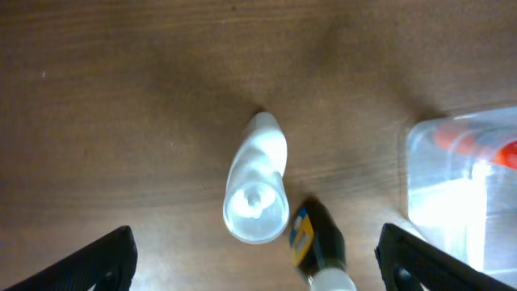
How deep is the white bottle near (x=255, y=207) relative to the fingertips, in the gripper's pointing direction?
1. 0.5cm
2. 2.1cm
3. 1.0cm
2
